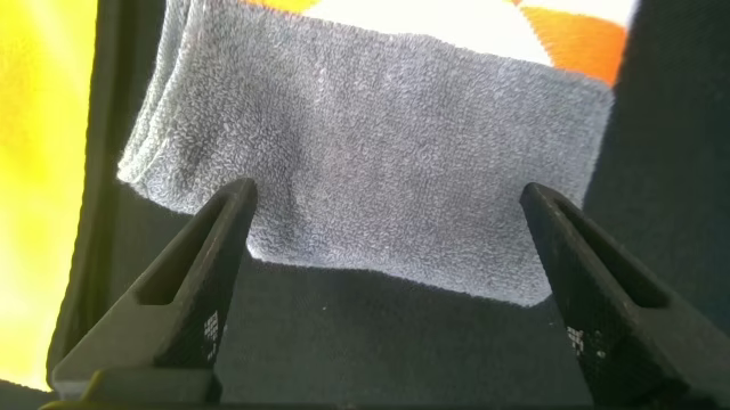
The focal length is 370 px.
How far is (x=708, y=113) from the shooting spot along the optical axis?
17.0 centimetres

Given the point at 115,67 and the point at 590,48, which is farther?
the point at 115,67

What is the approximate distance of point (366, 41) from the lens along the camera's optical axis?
135 millimetres

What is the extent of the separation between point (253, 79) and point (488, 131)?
8.8cm

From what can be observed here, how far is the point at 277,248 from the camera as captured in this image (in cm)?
14.2

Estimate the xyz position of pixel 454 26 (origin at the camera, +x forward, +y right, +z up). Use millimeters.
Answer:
(132, 33, 66)

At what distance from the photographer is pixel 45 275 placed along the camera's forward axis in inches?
7.53

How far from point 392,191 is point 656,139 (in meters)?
0.14

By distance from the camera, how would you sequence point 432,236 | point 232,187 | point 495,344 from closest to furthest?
point 232,187, point 432,236, point 495,344

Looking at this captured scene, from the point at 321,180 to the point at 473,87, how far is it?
6.4cm

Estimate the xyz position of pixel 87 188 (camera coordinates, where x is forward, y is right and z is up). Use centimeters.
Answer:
(18.6, -13.9, 1.0)

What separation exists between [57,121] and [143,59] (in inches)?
2.06

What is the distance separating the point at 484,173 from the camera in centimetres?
13.4

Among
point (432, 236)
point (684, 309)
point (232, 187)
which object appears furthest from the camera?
point (432, 236)

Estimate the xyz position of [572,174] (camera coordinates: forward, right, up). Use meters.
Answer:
(0.133, 0.076, 0.012)

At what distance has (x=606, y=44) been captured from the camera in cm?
12.4

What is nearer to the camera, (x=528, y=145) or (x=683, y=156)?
(x=528, y=145)

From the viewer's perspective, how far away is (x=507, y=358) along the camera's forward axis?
19.6 cm

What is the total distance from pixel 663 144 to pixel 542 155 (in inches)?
3.54

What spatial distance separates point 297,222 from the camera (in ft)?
0.46

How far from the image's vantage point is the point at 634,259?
0.09 m

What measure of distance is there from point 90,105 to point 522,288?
0.701 ft

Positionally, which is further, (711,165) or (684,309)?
(711,165)
